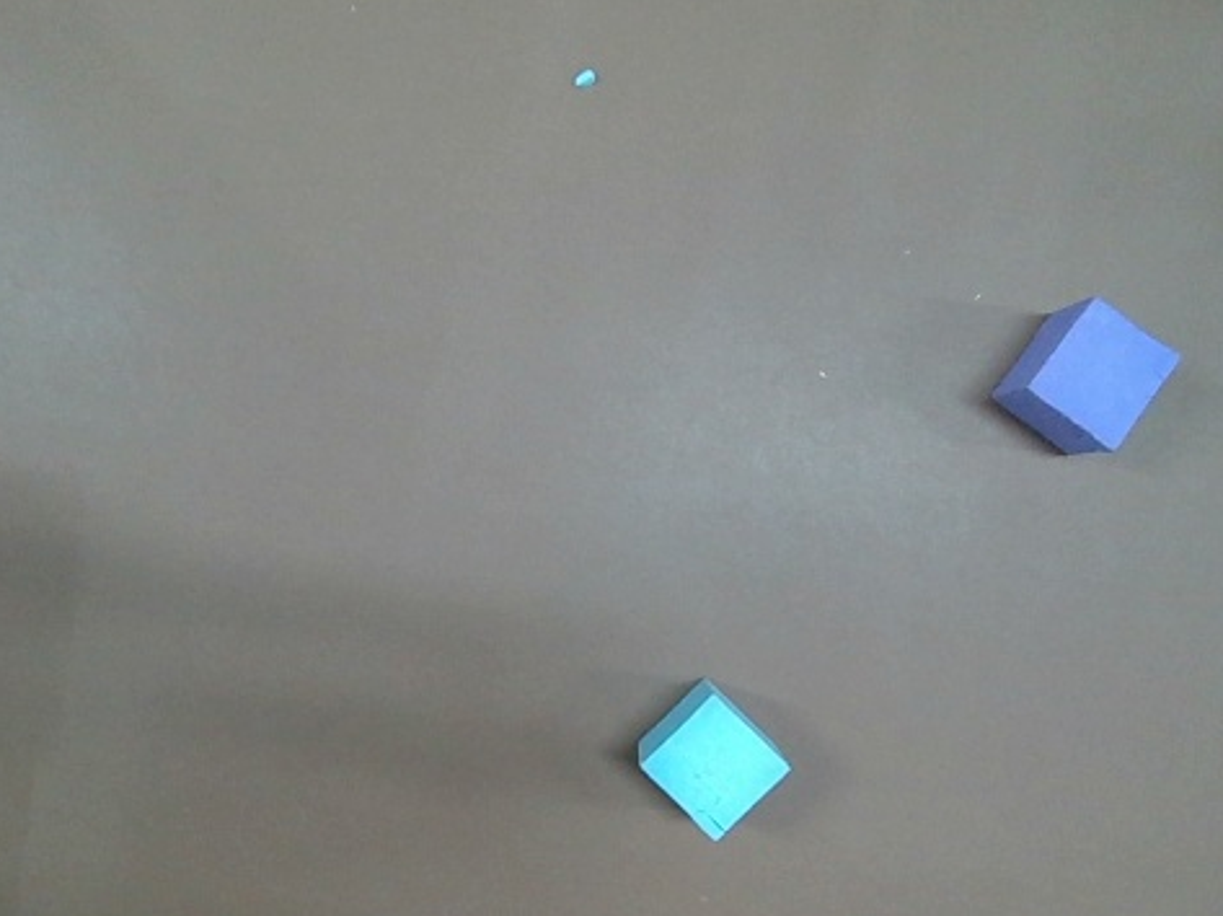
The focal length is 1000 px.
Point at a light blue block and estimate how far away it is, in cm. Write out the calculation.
Pixel: (707, 754)
Endpoints: (666, 714), (756, 804)
Apparent span = sqrt((756 - 666)^2 + (804 - 714)^2) = 127 px
Real span: about 7.1 cm
Distance from the camera = focal length * real span / apparent span = 1000 * 7.1 / 127 = 55.9 cm
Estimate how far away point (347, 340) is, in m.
0.598
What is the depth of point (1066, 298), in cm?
59.1
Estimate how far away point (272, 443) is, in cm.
60.2
